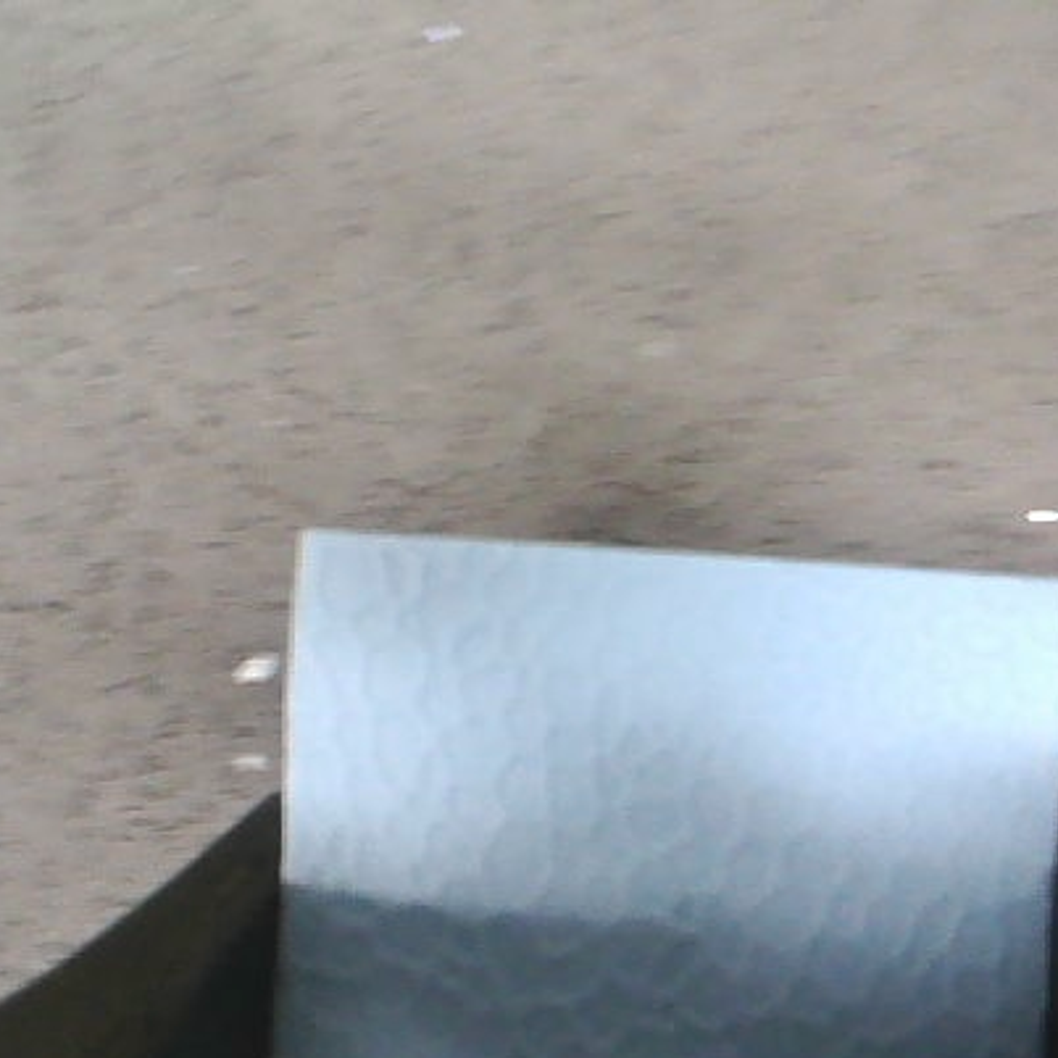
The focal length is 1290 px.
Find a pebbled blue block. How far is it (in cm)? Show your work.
Position in the image: (672, 843)
Edge pixels: (286, 896), (1042, 940)
Size in the image = sqrt((1042 - 286)**2 + (940 - 896)**2) = 757 px
True size ~ 5.8 cm
Distance = focal length * true size / size in the image = 1290 * 5.8 / 757 = 9.9 cm
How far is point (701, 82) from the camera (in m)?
0.270
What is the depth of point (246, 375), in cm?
25.3
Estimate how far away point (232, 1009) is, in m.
0.088
